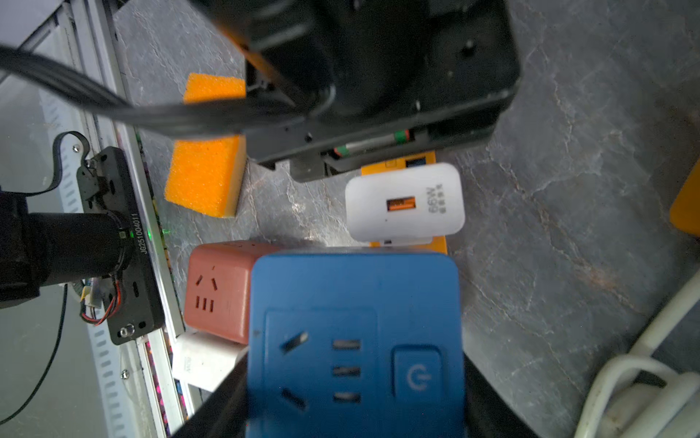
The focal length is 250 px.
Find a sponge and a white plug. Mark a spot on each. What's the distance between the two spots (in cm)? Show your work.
Sponge: at (205, 170), depth ≈ 21.7 cm
White plug: at (405, 205), depth ≈ 10.4 cm
Gap in the image plane ≈ 15.5 cm
Depth gap = 21.7 - 10.4 = 11.3 cm
Distance = √(gap in the image plane² + depth gap²) = √(15.5² + 11.3²) = 19.2 cm
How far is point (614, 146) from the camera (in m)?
0.15
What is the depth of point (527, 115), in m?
0.16
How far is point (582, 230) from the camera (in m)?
0.15
